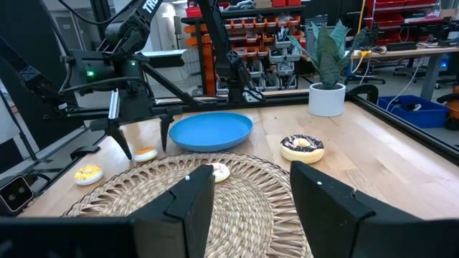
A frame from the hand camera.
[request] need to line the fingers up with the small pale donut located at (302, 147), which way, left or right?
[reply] Right.
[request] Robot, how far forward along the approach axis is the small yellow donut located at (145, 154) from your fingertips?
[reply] 35.2 cm.
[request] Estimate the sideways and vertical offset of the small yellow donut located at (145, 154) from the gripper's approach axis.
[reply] Left: 19.5 cm, down: 16.1 cm.
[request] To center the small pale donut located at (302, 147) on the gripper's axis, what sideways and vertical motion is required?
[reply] Right: 11.7 cm, down: 11.9 cm.
